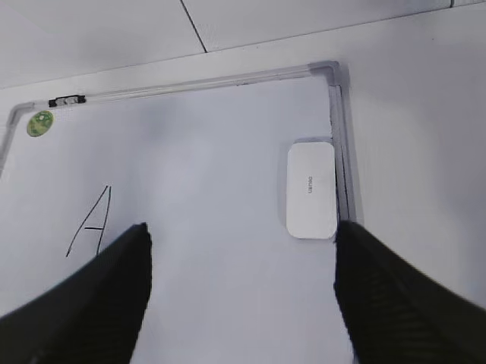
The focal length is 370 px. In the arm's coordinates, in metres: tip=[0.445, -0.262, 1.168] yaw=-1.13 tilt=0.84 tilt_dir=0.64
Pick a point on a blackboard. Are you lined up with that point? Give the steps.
Blackboard: at (228, 303)
Spot straight below the gripper: (301, 299)
Offset right in the image: about -0.091 m
Offset up in the image: about -0.003 m
Image right, in the arm's axes = (cos(yaw), sin(yaw)) = (cos(-1.13), sin(-1.13)) = (0.427, -0.904)
Image up, in the arm's axes = (-sin(yaw), cos(yaw)) = (0.904, 0.427)
Move = offset right * image right + offset up * image up = -0.091 * (0.427, -0.904) + (-0.003) * (0.904, 0.427) = (-0.042, 0.081) m
Target = tip + move = (0.445, -0.262) + (-0.042, 0.081) = (0.403, -0.181) m
Distance to move = sqrt((-0.042)^2 + 0.081^2) = 0.091 m
Lined up (within 0.02 m)? 0.091 >= 0.02, so no
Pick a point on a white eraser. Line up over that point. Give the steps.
White eraser: at (311, 189)
Spot straight below the gripper: (301, 299)
Offset right in the image: about 0.025 m
Offset up in the image: about 0.130 m
Image right, in the arm's axes = (cos(yaw), sin(yaw)) = (cos(-1.13), sin(-1.13)) = (0.427, -0.904)
Image up, in the arm's axes = (-sin(yaw), cos(yaw)) = (0.904, 0.427)
Move = offset right * image right + offset up * image up = 0.025 * (0.427, -0.904) + 0.130 * (0.904, 0.427) = (0.128, 0.033) m
Target = tip + move = (0.445, -0.262) + (0.128, 0.033) = (0.573, -0.229) m
Distance to move = sqrt(0.128^2 + 0.033^2) = 0.132 m
Already lined up (within 0.02 m)? 0.132 >= 0.02, so no
